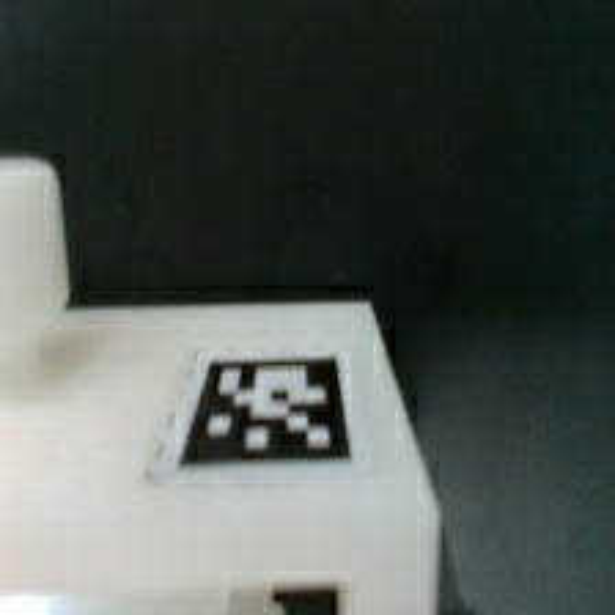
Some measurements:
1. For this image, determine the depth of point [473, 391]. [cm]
8.9 centimeters
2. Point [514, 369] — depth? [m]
0.088 meters
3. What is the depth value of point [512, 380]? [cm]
8.9 centimeters
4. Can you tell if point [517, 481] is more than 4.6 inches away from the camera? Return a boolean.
false
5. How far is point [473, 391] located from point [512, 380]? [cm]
0.8 centimeters
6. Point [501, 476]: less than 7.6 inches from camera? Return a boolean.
true
